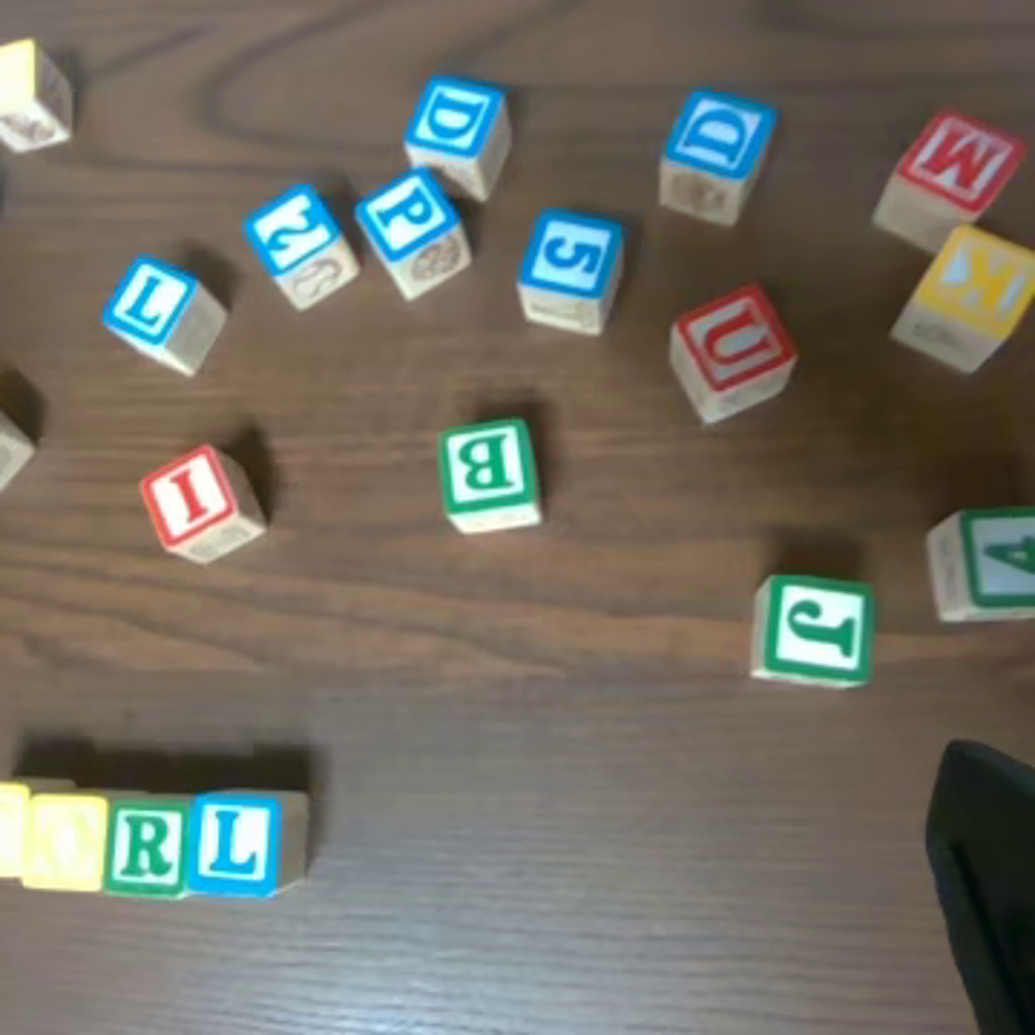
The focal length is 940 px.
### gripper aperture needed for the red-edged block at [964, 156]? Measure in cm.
3.0

